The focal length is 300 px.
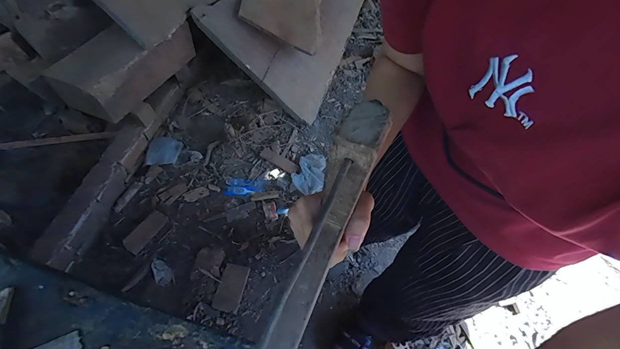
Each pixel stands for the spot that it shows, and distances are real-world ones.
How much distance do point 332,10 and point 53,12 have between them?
1348mm

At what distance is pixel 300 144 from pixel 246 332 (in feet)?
2.866

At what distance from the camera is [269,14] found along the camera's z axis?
55.35 inches

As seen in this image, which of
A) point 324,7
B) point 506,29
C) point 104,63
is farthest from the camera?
point 324,7

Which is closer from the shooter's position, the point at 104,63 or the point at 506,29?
the point at 506,29

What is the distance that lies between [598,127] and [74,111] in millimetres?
1719

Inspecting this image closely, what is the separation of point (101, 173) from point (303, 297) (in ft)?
4.384

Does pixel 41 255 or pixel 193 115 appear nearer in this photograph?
pixel 41 255

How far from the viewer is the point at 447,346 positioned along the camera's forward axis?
1080mm

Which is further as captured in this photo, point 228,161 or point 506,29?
point 228,161

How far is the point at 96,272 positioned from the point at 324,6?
171.4 centimetres

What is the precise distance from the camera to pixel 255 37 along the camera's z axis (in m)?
1.488

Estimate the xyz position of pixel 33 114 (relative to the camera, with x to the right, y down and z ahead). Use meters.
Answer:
(-1.381, -0.302, 1.477)

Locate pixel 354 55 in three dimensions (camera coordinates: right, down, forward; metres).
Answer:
(0.283, -0.760, 1.883)

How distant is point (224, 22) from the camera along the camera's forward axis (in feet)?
4.533

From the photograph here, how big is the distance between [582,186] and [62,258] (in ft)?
4.791

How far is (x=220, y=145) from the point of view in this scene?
1450 mm

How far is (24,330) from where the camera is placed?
20.32 inches

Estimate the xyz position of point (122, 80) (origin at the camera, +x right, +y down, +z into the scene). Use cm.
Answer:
(-75.8, -38.0, 119.3)

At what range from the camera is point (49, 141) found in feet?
4.587

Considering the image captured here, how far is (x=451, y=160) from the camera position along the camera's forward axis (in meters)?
0.408

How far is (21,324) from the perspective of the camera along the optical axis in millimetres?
520

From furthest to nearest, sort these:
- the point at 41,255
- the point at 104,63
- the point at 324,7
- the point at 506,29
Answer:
the point at 324,7, the point at 104,63, the point at 41,255, the point at 506,29
